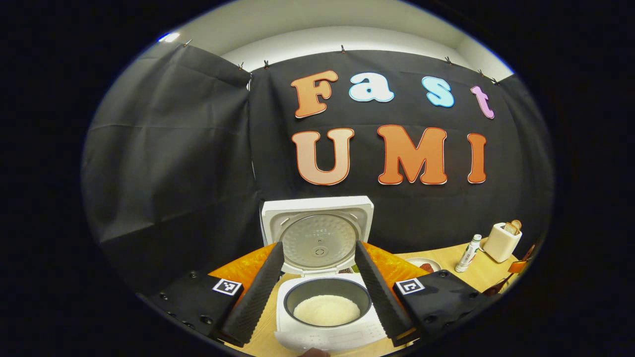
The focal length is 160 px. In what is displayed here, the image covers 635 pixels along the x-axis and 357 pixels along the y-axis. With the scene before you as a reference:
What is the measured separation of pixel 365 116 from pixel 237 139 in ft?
2.41

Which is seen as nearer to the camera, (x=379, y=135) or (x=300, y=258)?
(x=300, y=258)

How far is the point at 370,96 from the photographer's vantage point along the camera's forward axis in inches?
26.73

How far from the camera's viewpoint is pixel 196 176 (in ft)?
1.81

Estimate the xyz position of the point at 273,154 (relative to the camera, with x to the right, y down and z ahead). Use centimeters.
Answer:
(-27.5, -18.3, 93.9)

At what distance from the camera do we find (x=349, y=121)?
73.9 cm

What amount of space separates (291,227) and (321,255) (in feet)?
0.42

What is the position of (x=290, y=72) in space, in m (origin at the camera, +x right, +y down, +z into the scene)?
(-0.185, -0.839, 0.832)

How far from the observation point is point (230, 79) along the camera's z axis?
0.75 meters

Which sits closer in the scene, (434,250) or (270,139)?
(434,250)

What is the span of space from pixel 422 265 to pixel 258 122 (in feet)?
4.20

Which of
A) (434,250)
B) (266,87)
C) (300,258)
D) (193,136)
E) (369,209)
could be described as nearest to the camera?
(369,209)

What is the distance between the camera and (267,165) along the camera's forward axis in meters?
0.96

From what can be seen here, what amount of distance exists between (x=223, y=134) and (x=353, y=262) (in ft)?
2.90

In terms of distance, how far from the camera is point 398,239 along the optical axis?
705mm

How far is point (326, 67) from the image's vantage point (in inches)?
29.22

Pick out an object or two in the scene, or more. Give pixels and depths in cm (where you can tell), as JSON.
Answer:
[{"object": "rice cooker", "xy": [325, 292], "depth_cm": 37.9}, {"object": "ceiling lamp", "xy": [169, 37]}]

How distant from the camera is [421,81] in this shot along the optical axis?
0.54 m
